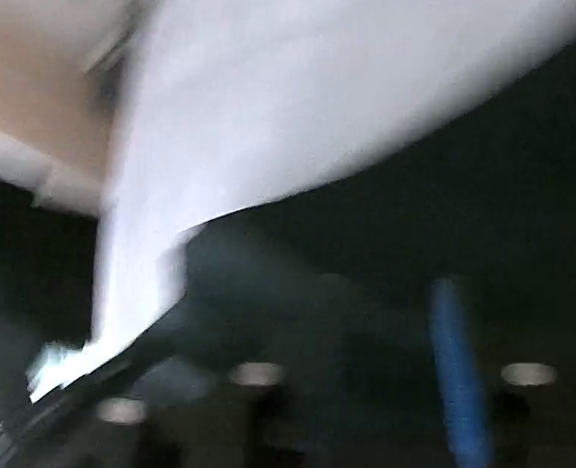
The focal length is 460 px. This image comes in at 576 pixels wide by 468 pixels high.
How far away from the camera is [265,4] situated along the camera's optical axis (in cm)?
55.2

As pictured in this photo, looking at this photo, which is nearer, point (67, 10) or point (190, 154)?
point (190, 154)

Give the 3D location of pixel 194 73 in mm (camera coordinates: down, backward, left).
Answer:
(-235, -661, 148)

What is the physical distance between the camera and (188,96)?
0.643 metres

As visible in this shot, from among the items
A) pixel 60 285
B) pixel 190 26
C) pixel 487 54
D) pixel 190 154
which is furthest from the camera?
pixel 60 285

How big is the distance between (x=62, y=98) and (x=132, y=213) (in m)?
1.452

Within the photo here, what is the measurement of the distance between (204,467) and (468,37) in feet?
0.943

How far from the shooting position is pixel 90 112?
73.02 inches

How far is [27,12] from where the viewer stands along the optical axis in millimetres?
1753

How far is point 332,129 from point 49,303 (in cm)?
108.5

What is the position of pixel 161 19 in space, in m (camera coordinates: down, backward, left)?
(-0.528, -1.068, 0.347)

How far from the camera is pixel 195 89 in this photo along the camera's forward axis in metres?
0.632

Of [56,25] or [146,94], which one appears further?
[56,25]

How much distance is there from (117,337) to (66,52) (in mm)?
1893

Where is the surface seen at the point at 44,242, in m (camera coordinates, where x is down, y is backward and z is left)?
(0.049, -1.215, 0.716)

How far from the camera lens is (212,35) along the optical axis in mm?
675

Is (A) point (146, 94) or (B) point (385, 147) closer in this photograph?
(B) point (385, 147)

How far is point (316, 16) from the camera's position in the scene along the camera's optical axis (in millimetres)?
431

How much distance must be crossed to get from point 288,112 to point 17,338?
1.014 meters

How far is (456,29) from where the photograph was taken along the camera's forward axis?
273mm

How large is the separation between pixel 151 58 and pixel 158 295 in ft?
2.177

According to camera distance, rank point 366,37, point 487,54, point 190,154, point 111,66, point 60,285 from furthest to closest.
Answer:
point 111,66
point 60,285
point 190,154
point 366,37
point 487,54

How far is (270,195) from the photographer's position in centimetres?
38.1
